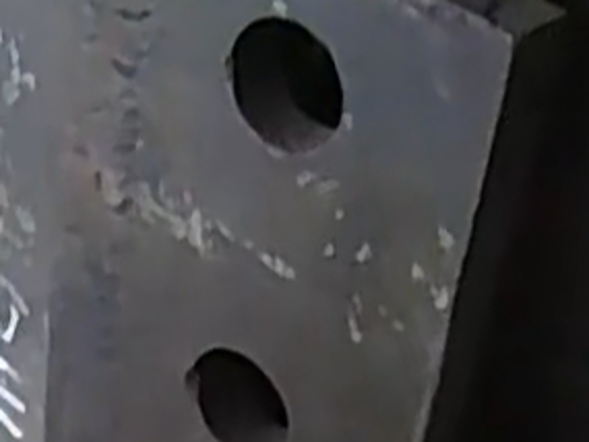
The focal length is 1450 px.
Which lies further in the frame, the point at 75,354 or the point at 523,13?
the point at 75,354

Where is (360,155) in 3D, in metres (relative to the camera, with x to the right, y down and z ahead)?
(0.015, -0.015, 0.322)

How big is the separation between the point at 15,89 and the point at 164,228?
0.521ft

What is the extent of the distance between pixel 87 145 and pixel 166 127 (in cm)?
3.3

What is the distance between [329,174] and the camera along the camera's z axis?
1.079 ft

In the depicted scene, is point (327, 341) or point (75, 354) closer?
point (327, 341)

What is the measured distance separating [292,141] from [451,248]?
0.05 m

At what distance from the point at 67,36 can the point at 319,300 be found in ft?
0.31

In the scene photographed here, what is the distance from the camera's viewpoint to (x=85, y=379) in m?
0.41

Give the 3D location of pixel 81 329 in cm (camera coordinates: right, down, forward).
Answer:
(-6.0, 3.0, 40.4)

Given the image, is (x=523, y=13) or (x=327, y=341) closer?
(x=523, y=13)

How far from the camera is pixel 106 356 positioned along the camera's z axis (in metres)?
0.40

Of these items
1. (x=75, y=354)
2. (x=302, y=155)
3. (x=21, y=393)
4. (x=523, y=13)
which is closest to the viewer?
(x=523, y=13)

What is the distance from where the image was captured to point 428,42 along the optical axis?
299 mm

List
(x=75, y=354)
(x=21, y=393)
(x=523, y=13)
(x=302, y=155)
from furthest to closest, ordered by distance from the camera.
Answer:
(x=21, y=393) > (x=75, y=354) > (x=302, y=155) > (x=523, y=13)

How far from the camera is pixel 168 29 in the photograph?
0.34 meters

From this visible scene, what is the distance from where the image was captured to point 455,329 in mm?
331

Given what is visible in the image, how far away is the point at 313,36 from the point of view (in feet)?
1.03

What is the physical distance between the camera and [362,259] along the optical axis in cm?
33.0

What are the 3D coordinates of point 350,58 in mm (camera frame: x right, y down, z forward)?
(12, -35, 311)

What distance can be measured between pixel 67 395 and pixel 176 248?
0.07m

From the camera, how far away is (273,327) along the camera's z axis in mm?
357
